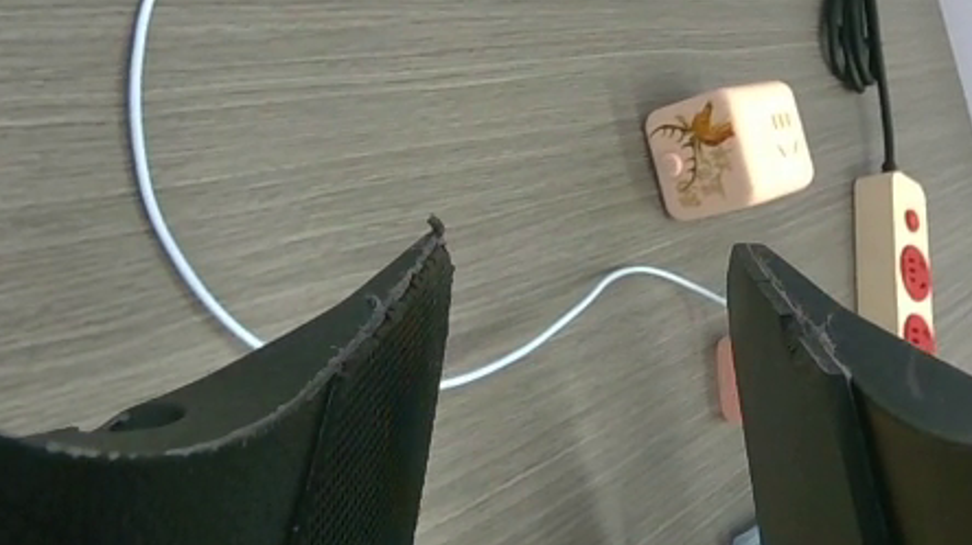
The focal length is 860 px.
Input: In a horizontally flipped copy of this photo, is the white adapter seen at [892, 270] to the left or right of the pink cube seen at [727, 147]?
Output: left
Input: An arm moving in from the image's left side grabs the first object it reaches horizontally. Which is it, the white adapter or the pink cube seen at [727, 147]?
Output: the pink cube
